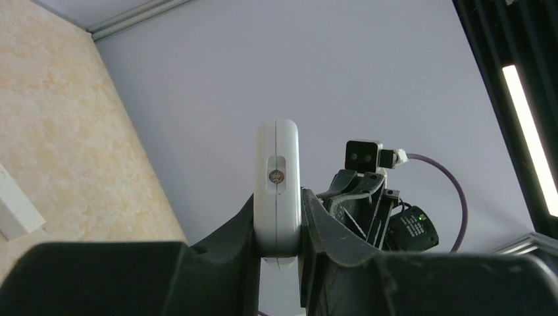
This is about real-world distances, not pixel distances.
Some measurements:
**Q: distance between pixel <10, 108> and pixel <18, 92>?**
approx 38 mm

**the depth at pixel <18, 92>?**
That's 411 mm.

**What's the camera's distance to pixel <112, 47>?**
760 mm.

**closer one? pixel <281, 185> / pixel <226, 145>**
Pixel <281, 185>.

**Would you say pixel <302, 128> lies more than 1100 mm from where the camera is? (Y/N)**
N

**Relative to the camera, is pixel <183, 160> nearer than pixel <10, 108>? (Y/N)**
N

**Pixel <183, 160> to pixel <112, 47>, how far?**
It's about 358 mm.

